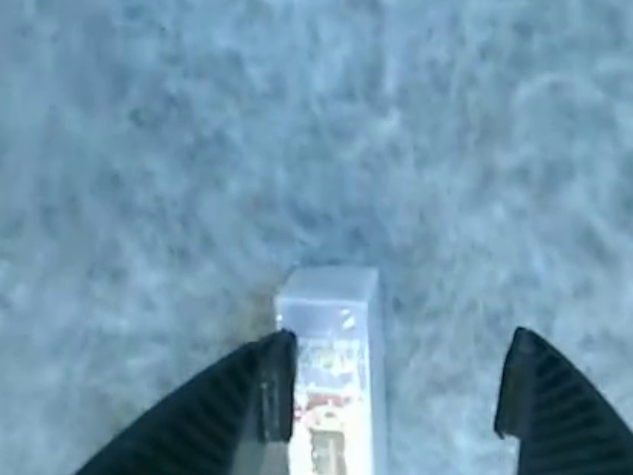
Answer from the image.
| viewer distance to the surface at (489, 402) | 14 cm |
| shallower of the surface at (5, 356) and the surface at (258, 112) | The surface at (258, 112) |
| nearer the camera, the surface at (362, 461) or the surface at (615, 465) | The surface at (615, 465) |
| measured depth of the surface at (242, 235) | 12 cm |
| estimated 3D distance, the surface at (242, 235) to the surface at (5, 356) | 5 cm |
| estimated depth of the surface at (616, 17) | 10 cm |
